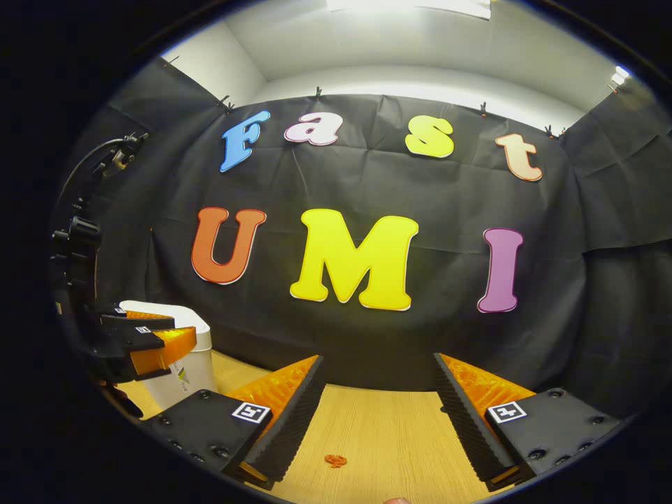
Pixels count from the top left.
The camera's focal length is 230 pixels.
Compare the point at (393, 313) with the point at (421, 148): which one is closer to the camera? It looks like the point at (393, 313) is nearer.
Out of the point at (379, 122) and the point at (514, 365), which is closer in? The point at (514, 365) is nearer.
How much distance separates the camera from the point at (334, 120) in cm? The depth is 82.4 centimeters.
Looking at this photo, what's the depth of the point at (420, 169) in cm? I'd say 70.2 centimeters.
